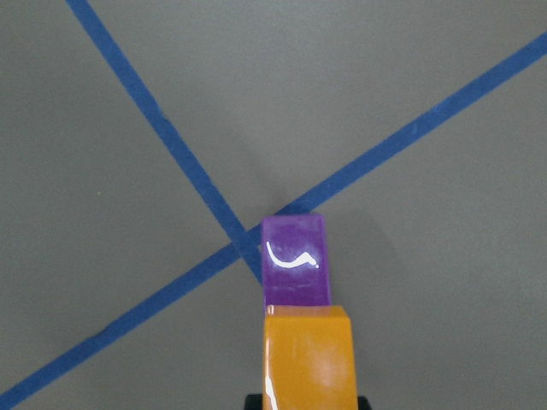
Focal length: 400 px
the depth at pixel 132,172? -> 21.8 cm
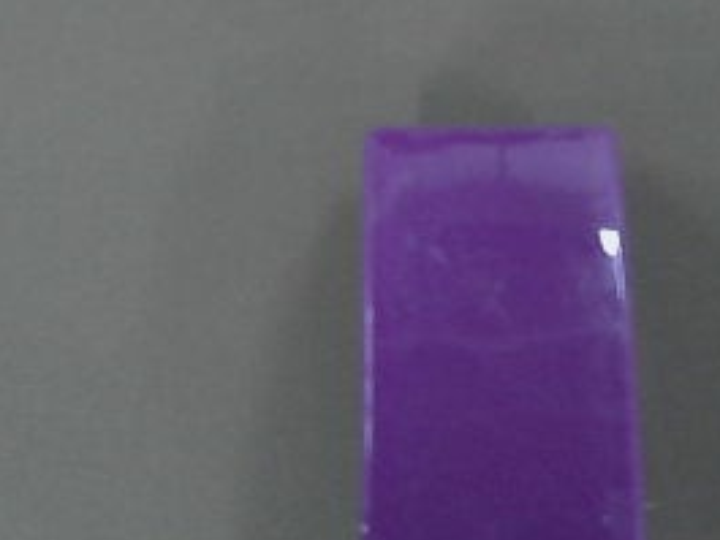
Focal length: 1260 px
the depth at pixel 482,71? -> 17.5 cm
